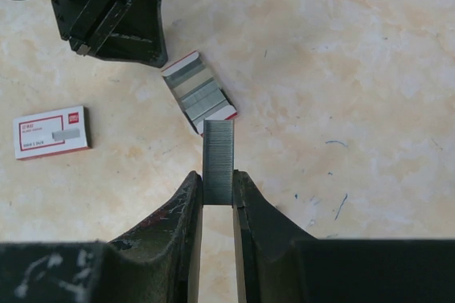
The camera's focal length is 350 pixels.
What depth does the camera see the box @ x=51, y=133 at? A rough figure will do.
315 mm
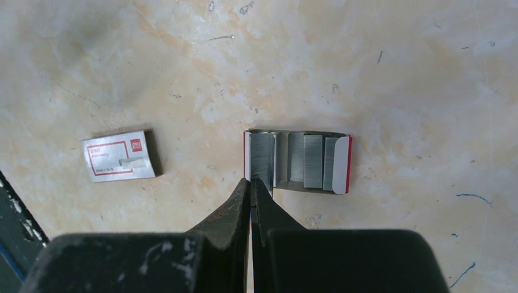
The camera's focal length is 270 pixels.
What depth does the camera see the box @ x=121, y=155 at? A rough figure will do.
216 mm
